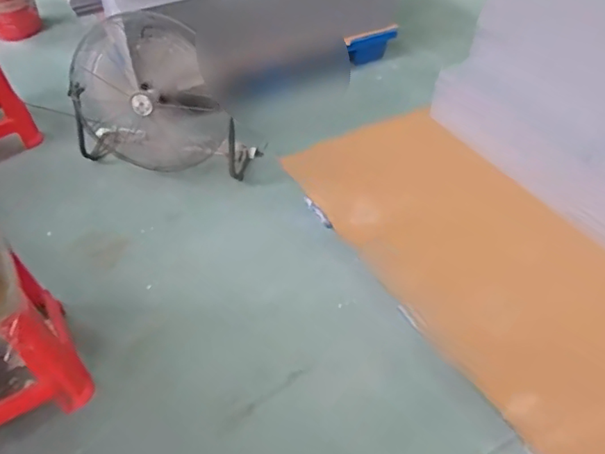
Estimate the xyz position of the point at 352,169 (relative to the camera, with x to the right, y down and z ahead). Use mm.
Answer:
(164, -199, 1856)

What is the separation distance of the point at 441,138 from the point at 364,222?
0.354 m

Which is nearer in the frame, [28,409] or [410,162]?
[28,409]

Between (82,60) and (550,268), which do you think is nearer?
(550,268)

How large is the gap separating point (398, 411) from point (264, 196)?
0.831 meters

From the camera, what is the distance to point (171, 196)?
1.920 m

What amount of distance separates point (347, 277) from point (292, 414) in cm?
45.0

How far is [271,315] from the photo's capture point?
5.308 feet

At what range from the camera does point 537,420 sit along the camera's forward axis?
1331 millimetres

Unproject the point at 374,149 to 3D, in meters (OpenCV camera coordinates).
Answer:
(0.234, -0.263, 1.837)

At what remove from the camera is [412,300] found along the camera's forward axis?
64.28 inches

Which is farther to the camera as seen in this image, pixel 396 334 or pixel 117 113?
pixel 117 113

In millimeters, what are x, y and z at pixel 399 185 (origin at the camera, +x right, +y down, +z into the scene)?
(302, -138, 1771)

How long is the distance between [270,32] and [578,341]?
1.540m

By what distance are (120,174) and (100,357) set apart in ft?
2.269

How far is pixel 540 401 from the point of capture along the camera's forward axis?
135.7 centimetres

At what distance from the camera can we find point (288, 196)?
191.0 centimetres

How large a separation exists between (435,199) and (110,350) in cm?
104.7

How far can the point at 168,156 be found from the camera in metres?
1.916

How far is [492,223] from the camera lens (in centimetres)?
156.6

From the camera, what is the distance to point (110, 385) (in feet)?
4.823

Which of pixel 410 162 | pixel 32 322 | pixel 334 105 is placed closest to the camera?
pixel 32 322

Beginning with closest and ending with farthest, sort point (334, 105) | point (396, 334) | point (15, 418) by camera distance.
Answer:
point (15, 418), point (396, 334), point (334, 105)
